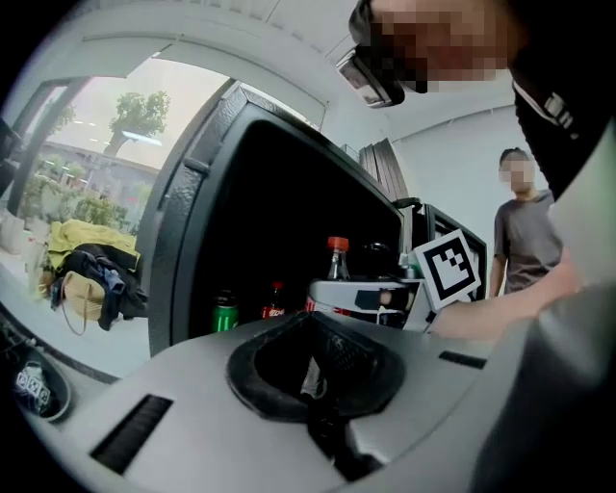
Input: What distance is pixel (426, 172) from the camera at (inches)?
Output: 50.1 inches
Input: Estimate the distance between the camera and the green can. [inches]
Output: 8.4 inches
